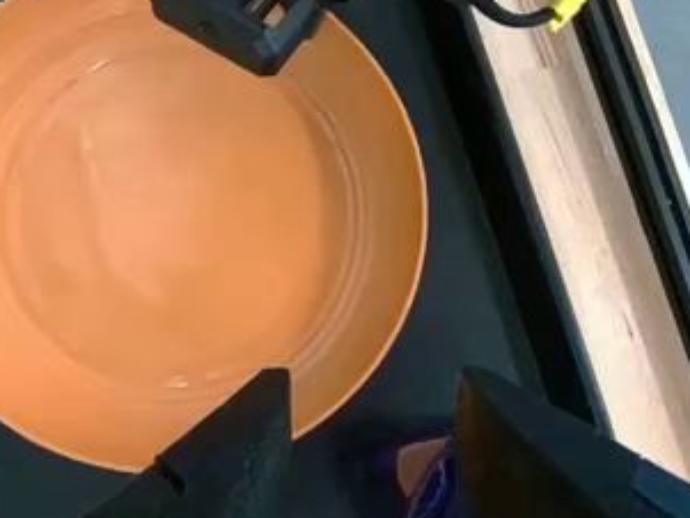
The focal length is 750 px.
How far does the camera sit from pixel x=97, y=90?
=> ~38 cm.
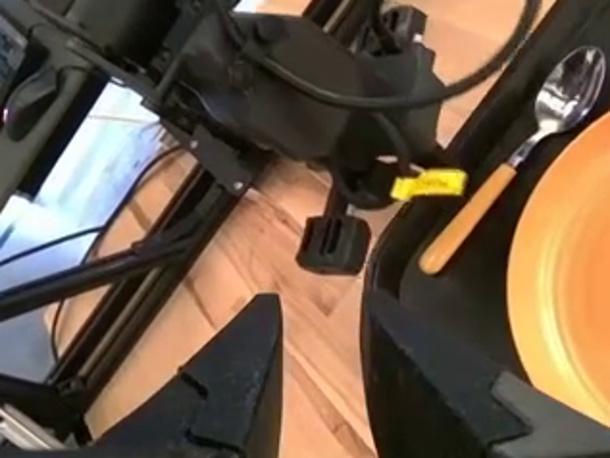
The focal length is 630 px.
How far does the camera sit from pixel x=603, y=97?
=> ~44 cm.
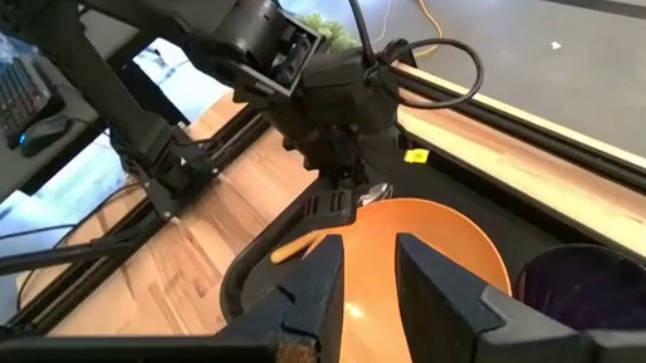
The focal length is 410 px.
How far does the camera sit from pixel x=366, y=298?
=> ~49 cm.
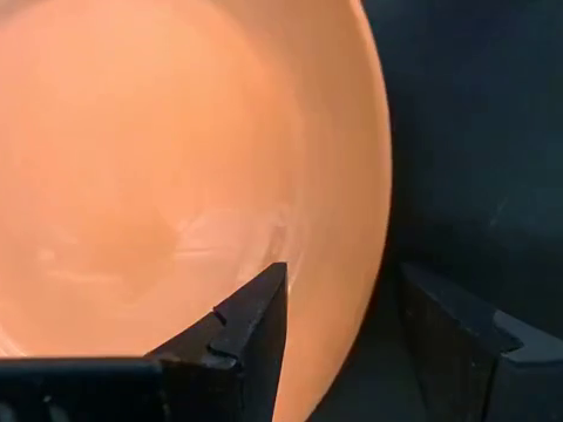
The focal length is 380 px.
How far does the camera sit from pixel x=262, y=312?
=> ~7 cm.
